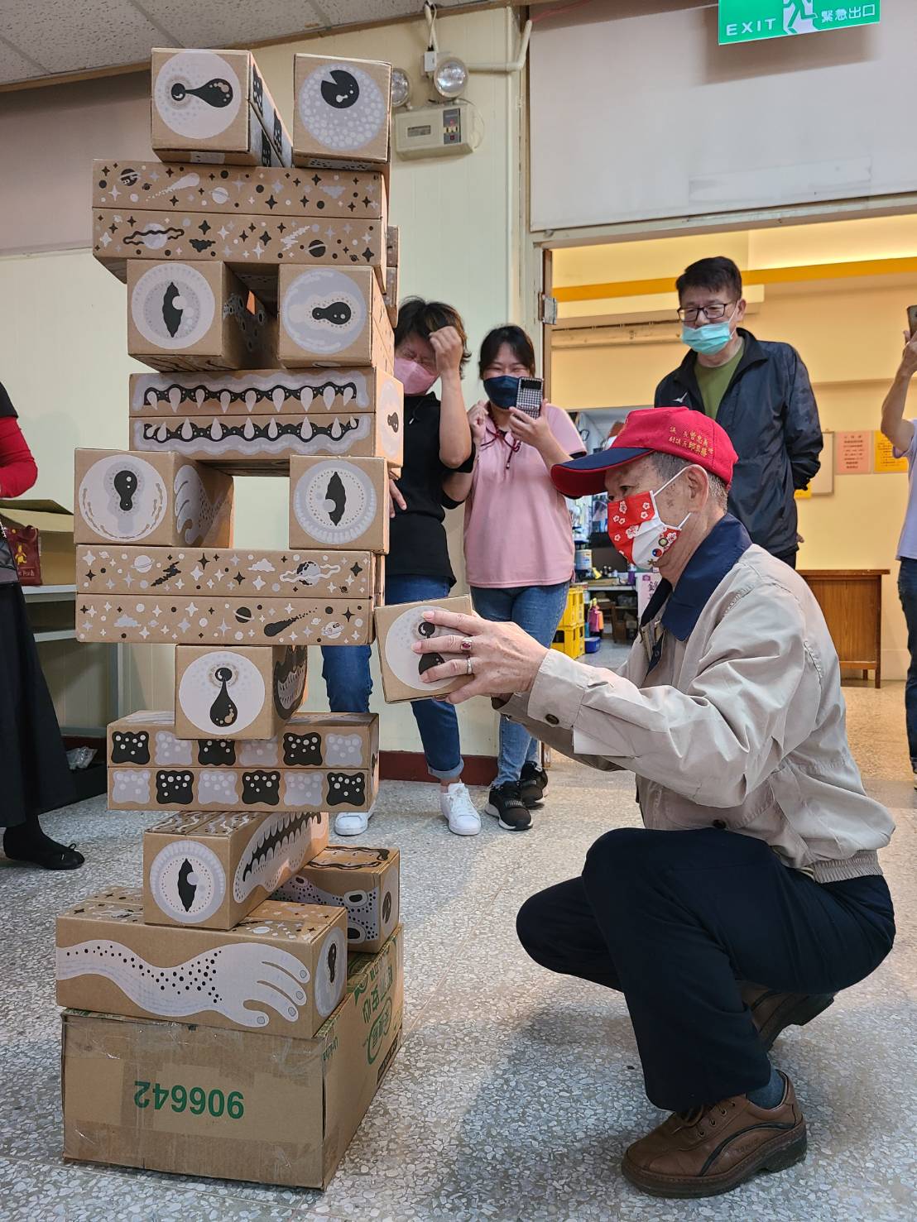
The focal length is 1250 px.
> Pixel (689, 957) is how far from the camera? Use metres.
approximately 1.733 metres
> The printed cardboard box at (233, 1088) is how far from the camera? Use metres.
approximately 1.774 metres
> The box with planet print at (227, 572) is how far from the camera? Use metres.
approximately 1.831 metres
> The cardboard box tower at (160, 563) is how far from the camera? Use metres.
approximately 1.845 metres
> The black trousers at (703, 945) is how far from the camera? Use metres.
approximately 1.744 metres
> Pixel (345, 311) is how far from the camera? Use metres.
approximately 1.853 metres
